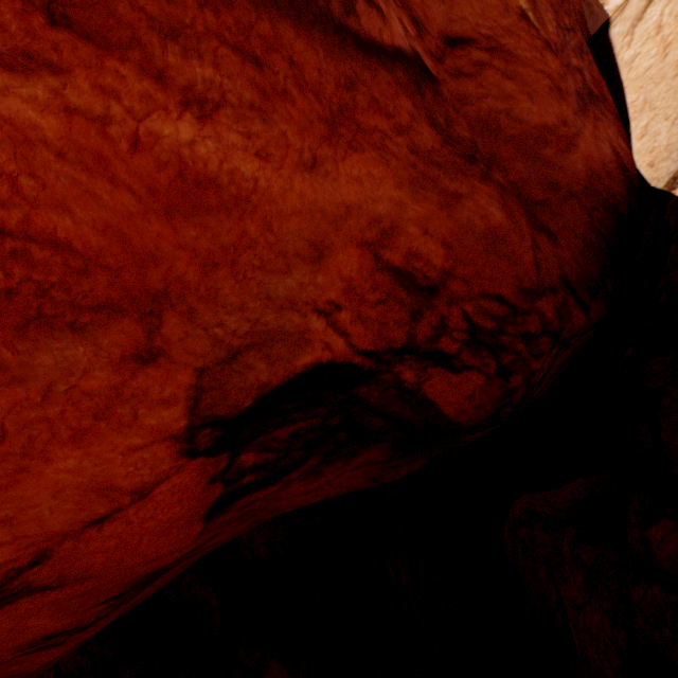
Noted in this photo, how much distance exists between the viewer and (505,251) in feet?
9.84

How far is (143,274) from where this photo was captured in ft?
5.24

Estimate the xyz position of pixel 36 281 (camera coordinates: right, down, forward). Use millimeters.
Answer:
(-1209, -231, 1355)

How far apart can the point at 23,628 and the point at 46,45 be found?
12.7ft

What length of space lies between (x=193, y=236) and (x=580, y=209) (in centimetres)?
400

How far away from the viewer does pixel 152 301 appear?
66.6 inches

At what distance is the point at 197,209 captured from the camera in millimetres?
1600

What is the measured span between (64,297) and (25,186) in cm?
44

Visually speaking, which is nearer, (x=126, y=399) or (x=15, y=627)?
(x=126, y=399)

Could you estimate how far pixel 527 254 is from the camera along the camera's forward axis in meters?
3.15

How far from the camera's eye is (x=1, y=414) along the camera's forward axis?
1.55 m

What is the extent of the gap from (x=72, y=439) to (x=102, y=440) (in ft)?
0.47

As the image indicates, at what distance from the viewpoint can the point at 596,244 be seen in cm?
382

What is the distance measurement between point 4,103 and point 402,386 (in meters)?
3.00

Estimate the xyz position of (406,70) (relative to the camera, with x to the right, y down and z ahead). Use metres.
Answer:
(0.47, -1.89, 2.39)

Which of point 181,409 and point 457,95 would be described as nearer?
point 181,409

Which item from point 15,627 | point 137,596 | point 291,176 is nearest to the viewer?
point 291,176

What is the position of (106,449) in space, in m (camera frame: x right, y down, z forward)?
(-1.36, 0.65, 1.99)

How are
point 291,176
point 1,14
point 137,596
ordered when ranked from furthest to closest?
1. point 137,596
2. point 291,176
3. point 1,14

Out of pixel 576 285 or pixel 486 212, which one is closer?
pixel 486 212

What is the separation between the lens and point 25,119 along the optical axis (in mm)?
1106

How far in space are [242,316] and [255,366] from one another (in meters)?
0.42

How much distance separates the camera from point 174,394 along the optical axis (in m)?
2.07
